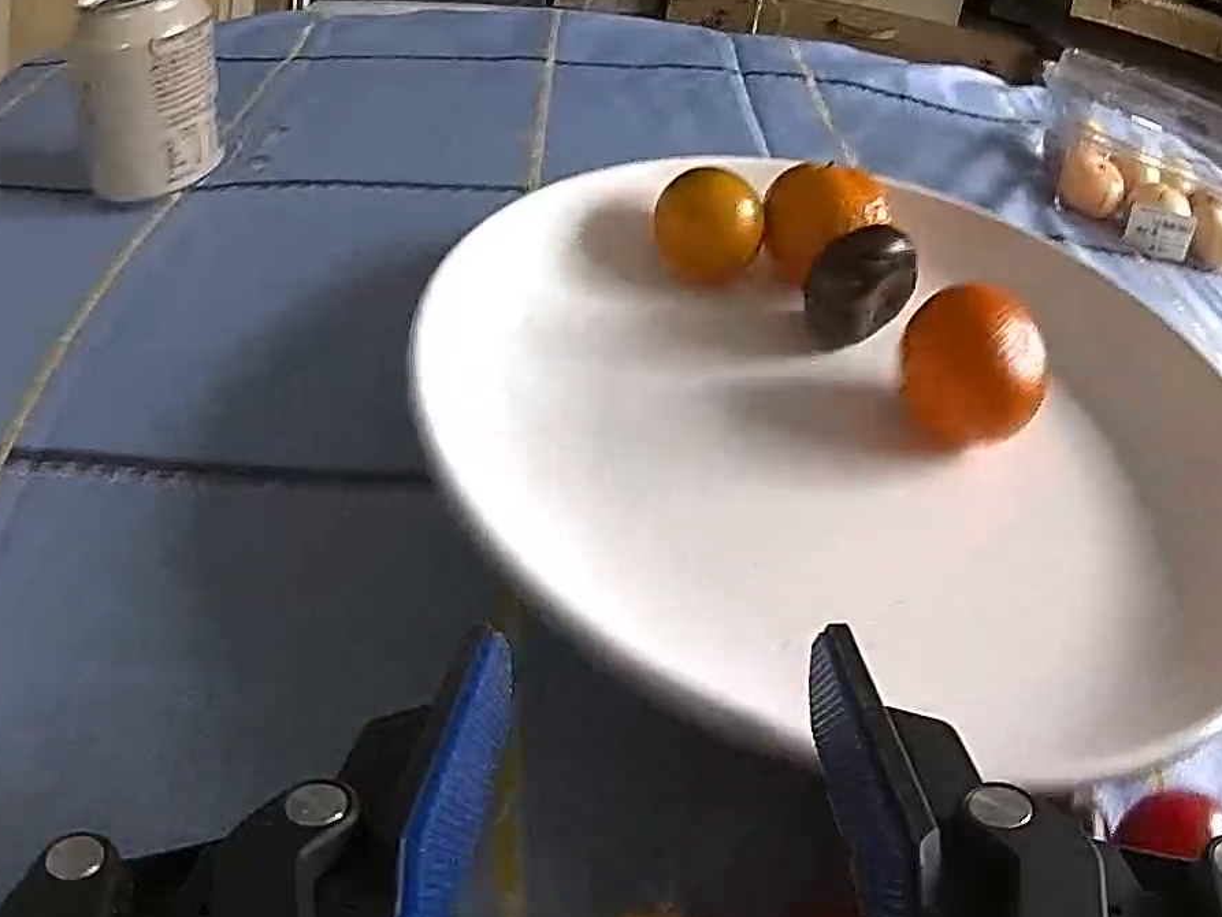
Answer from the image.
Question: How far away from the viewer does the dark plum located at (861, 285) sit? Roughly is fine. Say it as you would aloud.
Answer: two hundred fifty-two millimetres

Question: To grasp the dark plum located at (861, 285), what opening width is needed? Roughly is fine. Say it as you would aloud.
Answer: forty-two millimetres

Question: Which one is deeper in the image, the white drink can located at (147, 91) or the white plate located at (728, 487)?
Answer: the white drink can

